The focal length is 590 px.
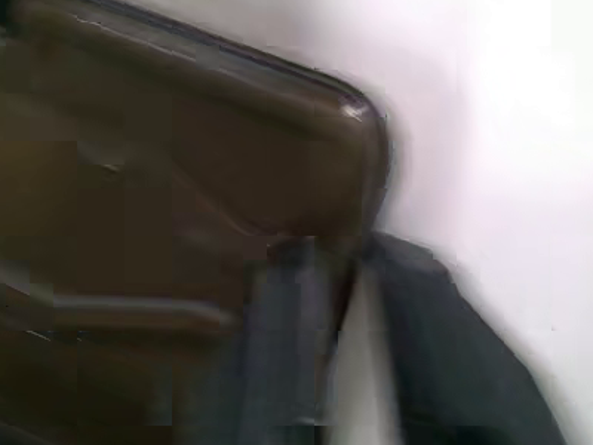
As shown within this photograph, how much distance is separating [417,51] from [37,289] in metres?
0.08

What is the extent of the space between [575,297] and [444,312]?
0.144 feet

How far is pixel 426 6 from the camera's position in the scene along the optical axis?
11.1 centimetres

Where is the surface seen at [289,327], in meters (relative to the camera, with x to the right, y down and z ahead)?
(-0.001, 0.012, 0.070)

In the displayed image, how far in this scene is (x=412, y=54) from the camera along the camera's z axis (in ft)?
0.36

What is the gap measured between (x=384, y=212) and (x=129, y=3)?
0.199ft

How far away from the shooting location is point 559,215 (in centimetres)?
10.6

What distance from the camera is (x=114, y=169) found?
100 mm

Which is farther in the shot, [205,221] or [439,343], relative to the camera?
[205,221]

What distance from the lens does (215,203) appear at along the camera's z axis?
0.323ft

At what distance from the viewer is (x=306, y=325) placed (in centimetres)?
7.0

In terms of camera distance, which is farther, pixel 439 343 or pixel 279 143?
pixel 279 143

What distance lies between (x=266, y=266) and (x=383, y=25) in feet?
0.17

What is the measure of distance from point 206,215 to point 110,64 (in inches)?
1.29

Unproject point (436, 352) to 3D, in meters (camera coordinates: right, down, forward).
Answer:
(0.016, 0.015, 0.068)

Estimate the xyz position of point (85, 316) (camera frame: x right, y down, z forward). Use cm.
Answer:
(-3.6, 1.6, 9.7)

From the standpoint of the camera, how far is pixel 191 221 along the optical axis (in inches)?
3.86

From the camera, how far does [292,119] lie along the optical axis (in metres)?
0.10

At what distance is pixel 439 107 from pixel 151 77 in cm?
5.2

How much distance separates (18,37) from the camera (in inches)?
4.07

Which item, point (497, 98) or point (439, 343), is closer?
point (439, 343)
